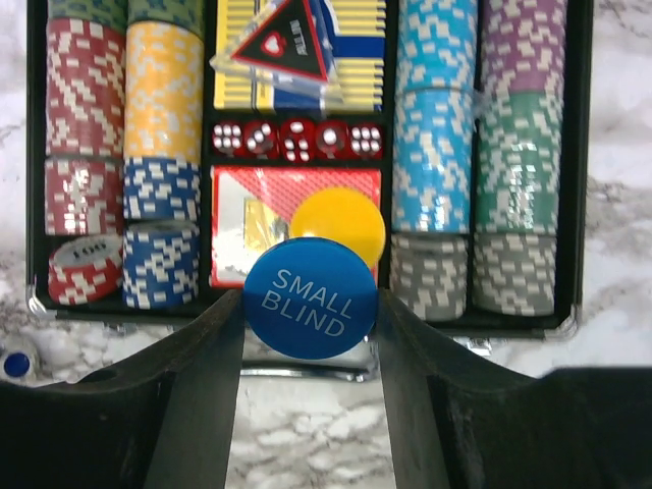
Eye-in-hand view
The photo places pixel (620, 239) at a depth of 23.4 cm.
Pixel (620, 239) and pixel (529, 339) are 9.2 cm apart.
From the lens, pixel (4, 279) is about 25.7 cm away.
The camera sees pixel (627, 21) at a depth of 23.1 cm.
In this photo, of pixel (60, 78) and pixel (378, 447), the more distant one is pixel (378, 447).
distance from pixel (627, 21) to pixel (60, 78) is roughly 31.5 cm
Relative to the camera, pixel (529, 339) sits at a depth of 20.4 cm.
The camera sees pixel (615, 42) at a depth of 23.1 cm.
